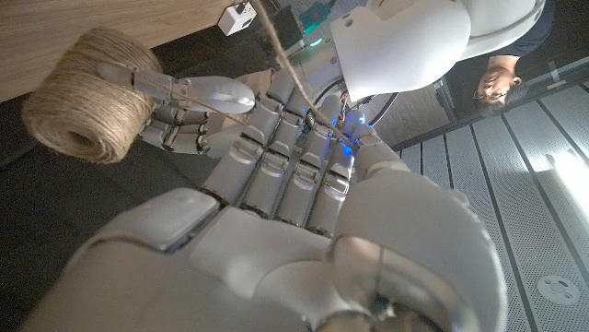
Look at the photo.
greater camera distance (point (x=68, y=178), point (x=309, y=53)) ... point (x=68, y=178)
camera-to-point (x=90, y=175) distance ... 0.38 metres
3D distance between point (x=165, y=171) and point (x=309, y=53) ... 0.43 metres
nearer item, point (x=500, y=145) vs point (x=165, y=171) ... point (x=165, y=171)
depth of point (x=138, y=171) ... 0.43 metres
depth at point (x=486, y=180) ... 1.33 metres
